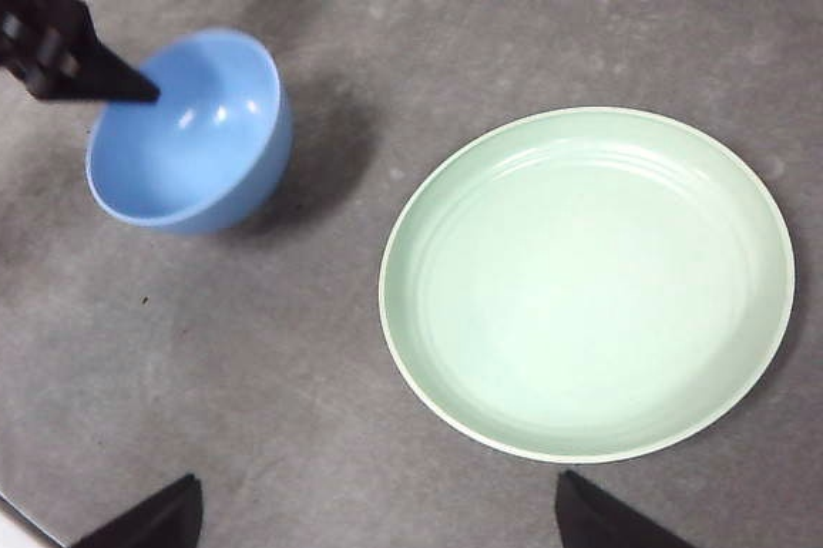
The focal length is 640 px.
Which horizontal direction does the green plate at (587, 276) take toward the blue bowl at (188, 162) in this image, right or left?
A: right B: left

B

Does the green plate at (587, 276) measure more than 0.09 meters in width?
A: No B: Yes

B

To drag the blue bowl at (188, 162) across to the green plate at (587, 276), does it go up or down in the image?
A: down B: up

A

